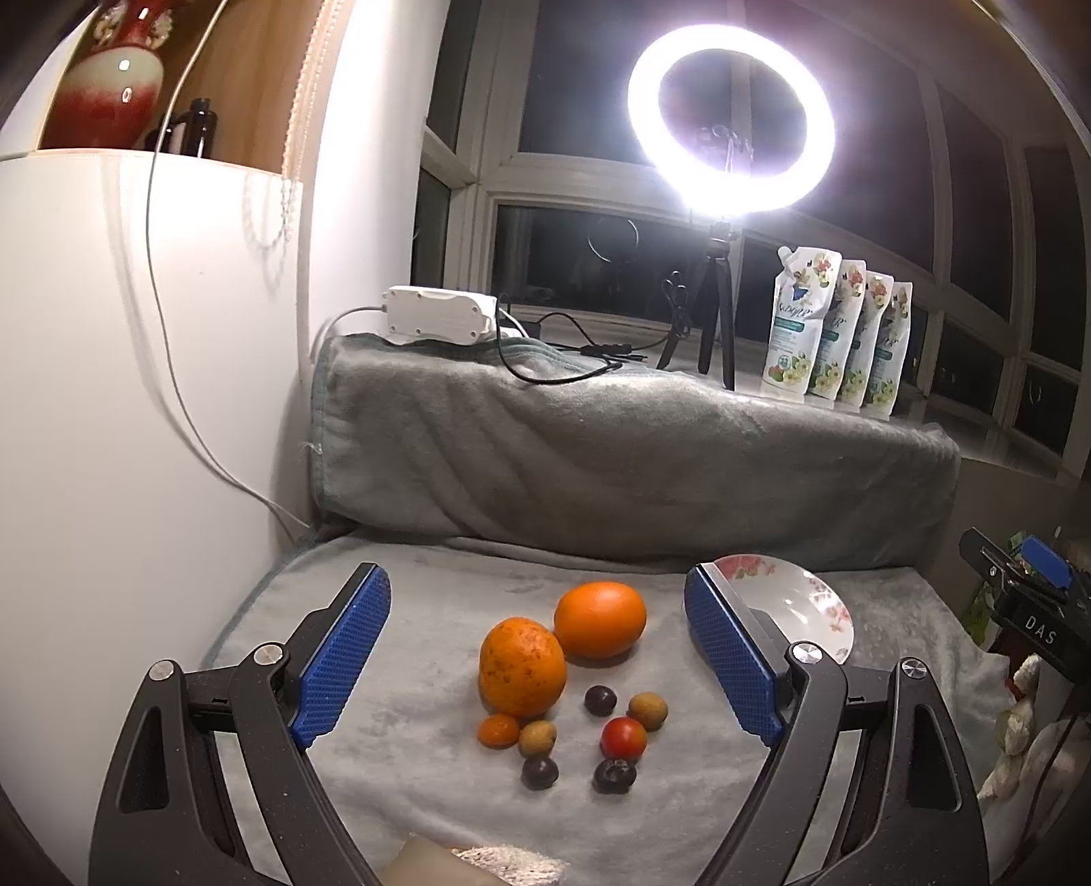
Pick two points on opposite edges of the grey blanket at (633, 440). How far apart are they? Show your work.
True size: about 20.2 cm
Edges: (618, 561), (643, 368)
Size in pixels = sqrt((643 - 618)^2 + (561 - 368)^2) = 195 px
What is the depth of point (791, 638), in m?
0.324
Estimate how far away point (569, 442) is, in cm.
38.0
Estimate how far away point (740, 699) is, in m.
0.072
